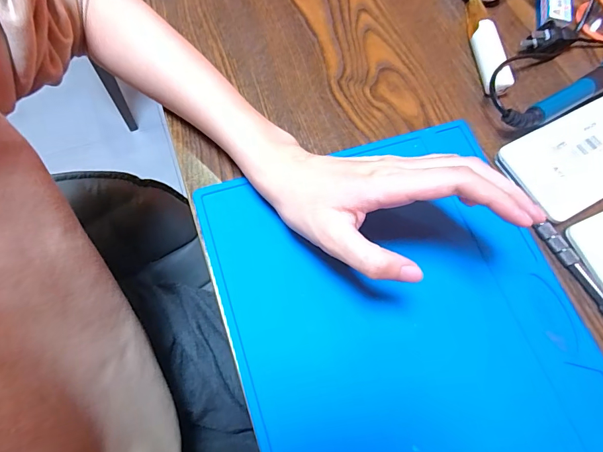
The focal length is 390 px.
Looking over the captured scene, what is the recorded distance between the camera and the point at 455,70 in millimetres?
351

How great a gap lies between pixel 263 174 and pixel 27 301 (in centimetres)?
17.1

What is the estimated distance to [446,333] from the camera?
0.259m

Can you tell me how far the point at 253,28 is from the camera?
0.354 m

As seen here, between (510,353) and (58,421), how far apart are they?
0.314 meters

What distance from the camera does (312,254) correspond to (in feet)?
0.901

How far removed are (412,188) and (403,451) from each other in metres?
0.158

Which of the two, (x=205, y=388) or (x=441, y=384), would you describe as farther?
(x=205, y=388)

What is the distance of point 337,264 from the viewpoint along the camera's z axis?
0.893 ft

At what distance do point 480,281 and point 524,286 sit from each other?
32 mm

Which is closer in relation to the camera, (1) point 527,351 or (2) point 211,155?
(1) point 527,351

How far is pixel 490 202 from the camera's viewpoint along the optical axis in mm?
200

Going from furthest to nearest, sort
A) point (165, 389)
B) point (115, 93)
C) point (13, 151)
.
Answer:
point (115, 93) > point (165, 389) > point (13, 151)

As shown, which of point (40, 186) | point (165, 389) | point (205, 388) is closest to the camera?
point (40, 186)

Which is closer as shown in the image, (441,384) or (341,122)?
(441,384)

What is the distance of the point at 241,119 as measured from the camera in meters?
0.267

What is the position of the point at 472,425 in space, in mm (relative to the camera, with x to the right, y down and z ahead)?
(105, 123, 240)

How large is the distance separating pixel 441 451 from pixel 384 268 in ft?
0.407

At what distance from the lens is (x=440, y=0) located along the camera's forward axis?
1.276ft

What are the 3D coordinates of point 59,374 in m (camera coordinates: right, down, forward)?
(-0.176, 0.108, 0.277)

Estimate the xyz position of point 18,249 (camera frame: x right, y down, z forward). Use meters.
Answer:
(-0.174, 0.015, 0.234)

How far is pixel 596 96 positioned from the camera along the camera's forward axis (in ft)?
1.098

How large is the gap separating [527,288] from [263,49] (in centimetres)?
28.8
